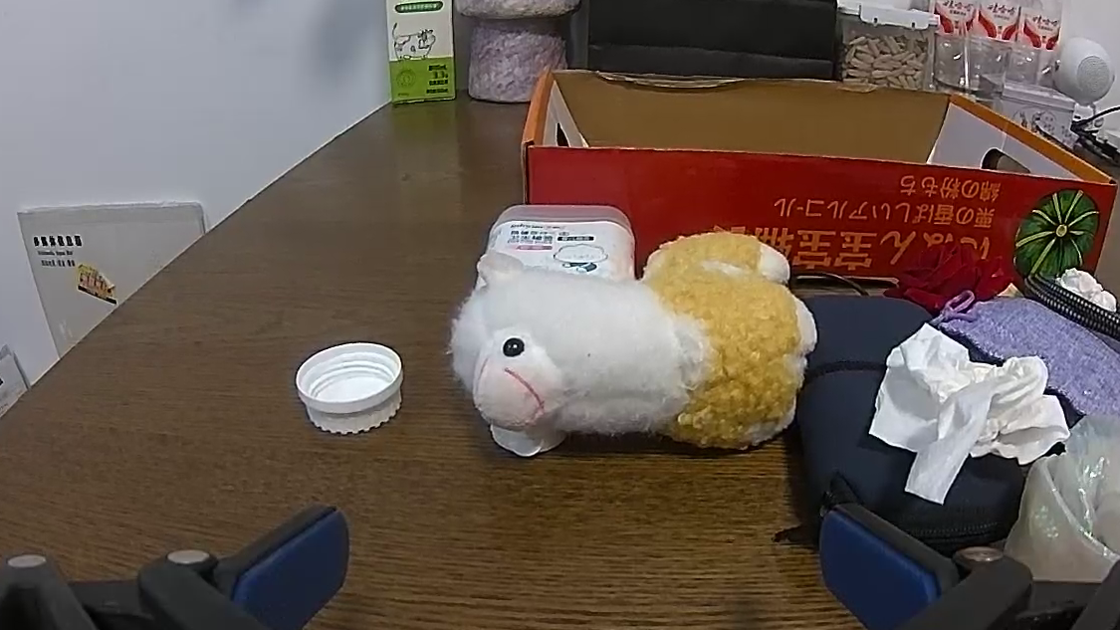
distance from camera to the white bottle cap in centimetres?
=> The camera sees the white bottle cap at a depth of 27.0 centimetres.
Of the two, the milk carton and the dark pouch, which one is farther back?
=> Of the milk carton and the dark pouch, the one sitting further away is the milk carton.
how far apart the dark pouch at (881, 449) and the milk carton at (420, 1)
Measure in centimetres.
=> The direct distance between the dark pouch and the milk carton works out to 72.7 centimetres.
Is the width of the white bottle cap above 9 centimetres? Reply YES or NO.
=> NO.
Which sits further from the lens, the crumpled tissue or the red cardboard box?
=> Of the red cardboard box and the crumpled tissue, the more remote from the camera is the red cardboard box.
